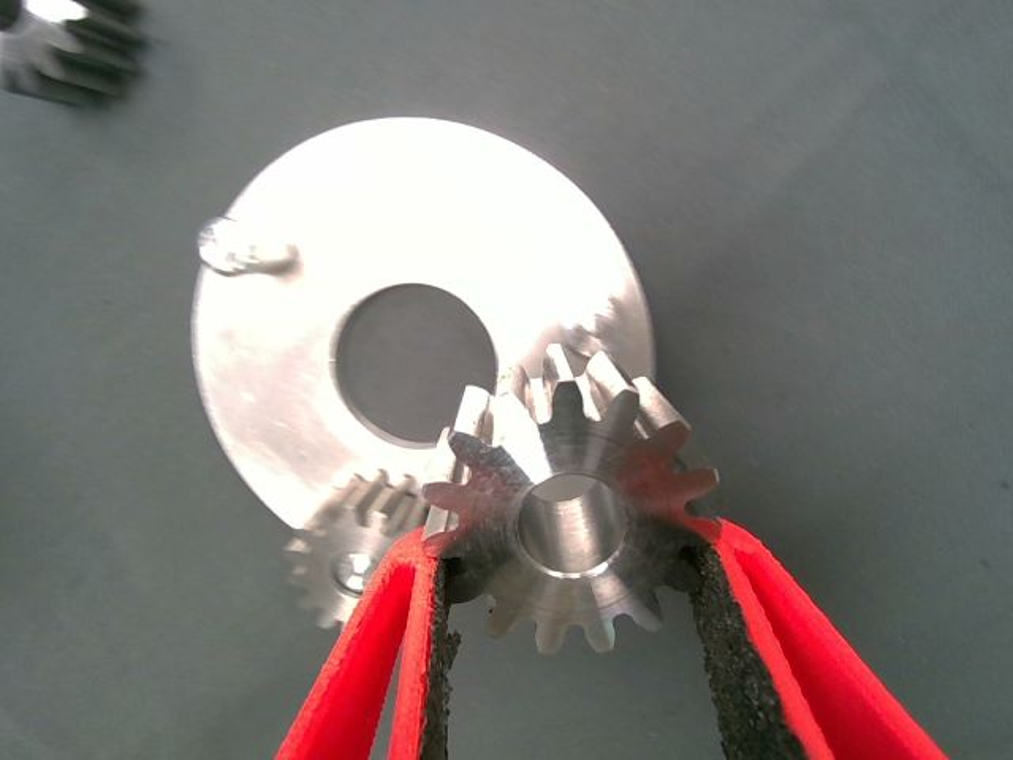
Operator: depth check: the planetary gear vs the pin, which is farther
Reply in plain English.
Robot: Of the planetary gear and the pin, the more distant from the viewpoint is the pin.
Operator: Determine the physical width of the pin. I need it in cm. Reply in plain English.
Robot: The physical width of the pin comes out to 1.2 centimetres.
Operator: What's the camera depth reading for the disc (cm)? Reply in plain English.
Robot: In this image, the depth of the disc is roughly 16.5 centimetres.
